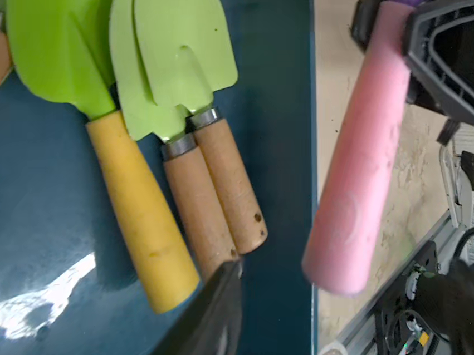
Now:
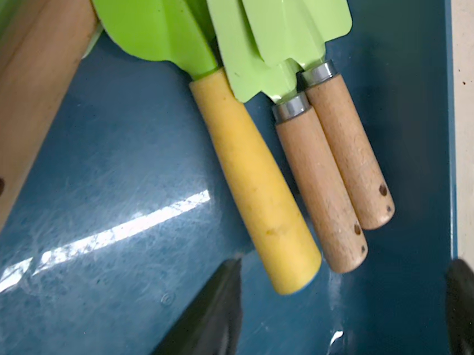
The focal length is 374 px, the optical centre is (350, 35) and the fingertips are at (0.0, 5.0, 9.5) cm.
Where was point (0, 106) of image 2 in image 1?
out of view
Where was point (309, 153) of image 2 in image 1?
[193, 185]
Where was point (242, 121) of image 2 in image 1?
[133, 156]
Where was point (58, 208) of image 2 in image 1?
out of view
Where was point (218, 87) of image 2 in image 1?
[113, 126]
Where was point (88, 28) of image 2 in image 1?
[2, 70]
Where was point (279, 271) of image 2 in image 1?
[158, 289]
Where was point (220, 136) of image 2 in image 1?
[112, 169]
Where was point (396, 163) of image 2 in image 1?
[271, 195]
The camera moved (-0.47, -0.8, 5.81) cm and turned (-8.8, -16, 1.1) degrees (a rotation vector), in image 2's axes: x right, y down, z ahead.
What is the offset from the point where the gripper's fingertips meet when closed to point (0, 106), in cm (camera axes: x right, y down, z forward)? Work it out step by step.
Match in image 1: out of view, so can't triangulate
Depth ≈ 11.1 cm
Right of the camera = (x - centre x) · depth / focal length = (0 - 350) · 11.1 / 374 = -10.4 cm
Down from the camera = (y - centre y) · depth / focal length = (106 - 35) · 11.1 / 374 = 2.1 cm
From the fingertips = (right, down, depth) - fingertips = (-10.4, 2.1, 11.1) - (0.0, 5.0, 9.5) = (-10.4, -2.9, 1.6) cm
Would closing now pinch that exact spot? no
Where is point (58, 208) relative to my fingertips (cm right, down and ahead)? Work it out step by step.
Match in image 1: out of view, so can't triangulate
Depth ≈ 14.0 cm
Right of the camera ≈ -10.9 cm
Down from the camera ≈ 6.1 cm
From the fingertips = (right, down, depth) - fingertips = (-10.9, 6.1, 14.0) - (0.0, 5.0, 9.5) = (-10.9, 1.1, 4.5) cm
Would closing now pinch that exact spot? no
